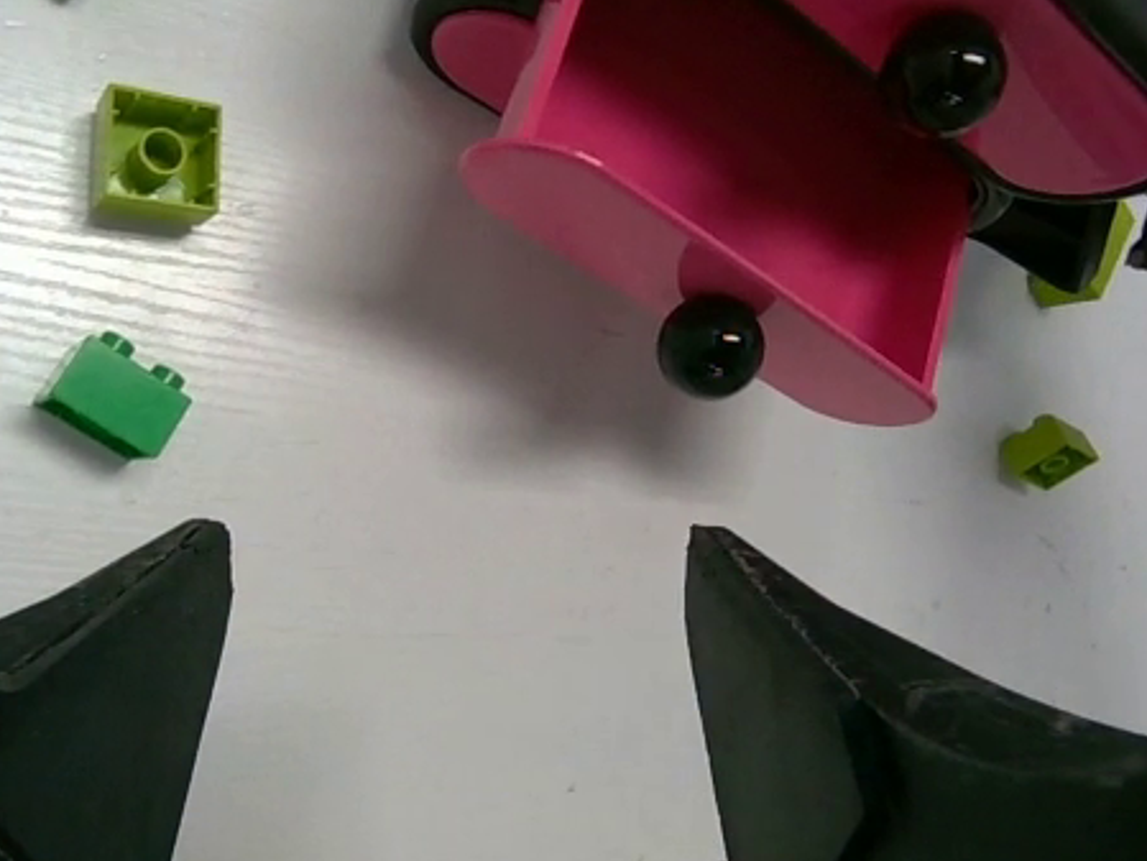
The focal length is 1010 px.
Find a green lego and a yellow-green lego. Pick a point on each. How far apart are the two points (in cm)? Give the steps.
Green lego: pixel (131, 410), depth ≈ 26.5 cm
Yellow-green lego: pixel (154, 136), depth ≈ 28.4 cm
Offset in the image plane ≈ 7.8 cm
Depth offset = 28.4 − 26.5 = 1.9 cm
Total distance = √(offset in the image plane² + depth offset²) = √(7.8² + 1.9²) = 8.0 cm
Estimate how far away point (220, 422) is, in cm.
30.8
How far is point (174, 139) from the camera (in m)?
0.28
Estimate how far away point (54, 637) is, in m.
0.10
